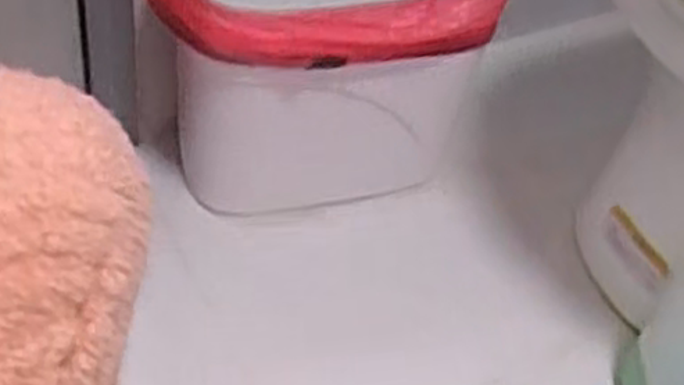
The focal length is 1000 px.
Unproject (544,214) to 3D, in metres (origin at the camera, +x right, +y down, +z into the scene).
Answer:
(0.204, 0.022, 1.020)

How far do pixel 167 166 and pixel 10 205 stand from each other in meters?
0.600

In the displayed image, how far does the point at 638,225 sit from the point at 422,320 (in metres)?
0.213

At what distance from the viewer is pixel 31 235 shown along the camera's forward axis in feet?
1.289

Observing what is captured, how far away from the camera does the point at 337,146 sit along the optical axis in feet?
3.108

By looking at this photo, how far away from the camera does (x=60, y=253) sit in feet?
1.319

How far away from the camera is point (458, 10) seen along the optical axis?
0.826 m

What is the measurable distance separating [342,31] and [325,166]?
0.661 feet

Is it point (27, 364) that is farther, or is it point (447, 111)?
point (447, 111)

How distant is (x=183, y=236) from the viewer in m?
0.951

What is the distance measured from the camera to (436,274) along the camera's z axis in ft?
3.188

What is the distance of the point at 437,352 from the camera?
910 mm

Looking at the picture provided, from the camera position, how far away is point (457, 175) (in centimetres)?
103.9

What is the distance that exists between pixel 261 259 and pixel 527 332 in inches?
10.05

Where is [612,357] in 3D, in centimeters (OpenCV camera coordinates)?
(23.8, 14.5, 89.8)

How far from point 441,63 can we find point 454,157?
0.163m

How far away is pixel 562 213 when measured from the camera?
3.328ft

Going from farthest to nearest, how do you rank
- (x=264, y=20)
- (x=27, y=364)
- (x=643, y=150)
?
(x=643, y=150)
(x=264, y=20)
(x=27, y=364)

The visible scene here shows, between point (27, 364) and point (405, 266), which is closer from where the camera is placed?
point (27, 364)

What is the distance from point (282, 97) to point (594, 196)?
32.1 cm

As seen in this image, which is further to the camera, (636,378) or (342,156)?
(342,156)

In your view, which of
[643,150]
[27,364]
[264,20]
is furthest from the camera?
[643,150]

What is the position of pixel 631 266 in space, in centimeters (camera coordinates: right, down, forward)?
(26.2, 6.6, 91.8)
